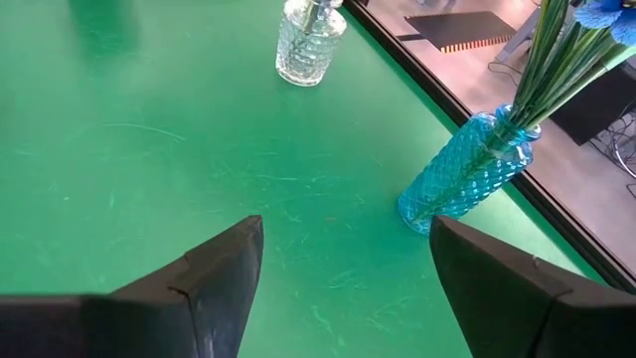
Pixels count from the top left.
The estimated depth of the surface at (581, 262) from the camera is 35.3 cm.
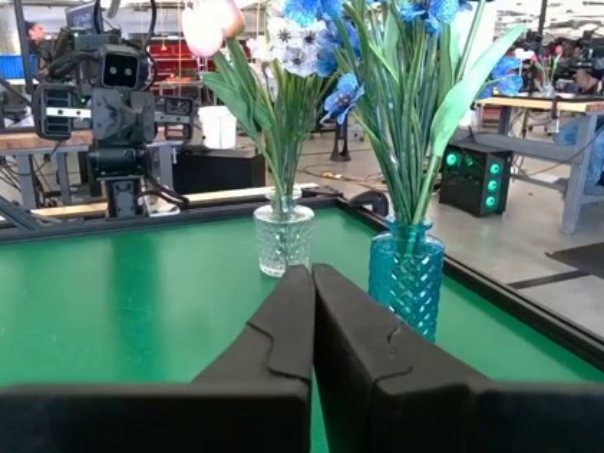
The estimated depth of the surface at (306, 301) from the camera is 8.5 cm.
